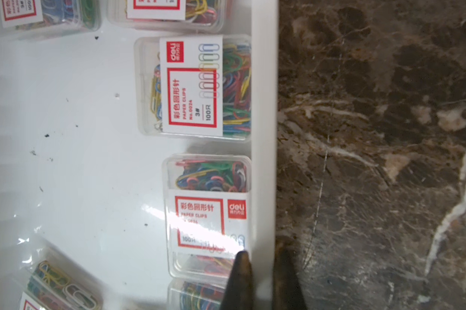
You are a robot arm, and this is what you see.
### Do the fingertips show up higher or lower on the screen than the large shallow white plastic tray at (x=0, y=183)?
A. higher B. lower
B.

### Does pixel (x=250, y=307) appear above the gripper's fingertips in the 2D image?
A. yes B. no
B.

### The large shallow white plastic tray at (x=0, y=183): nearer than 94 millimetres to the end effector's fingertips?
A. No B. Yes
A.

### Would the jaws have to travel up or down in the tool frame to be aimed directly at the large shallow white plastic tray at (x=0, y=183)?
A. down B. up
A.

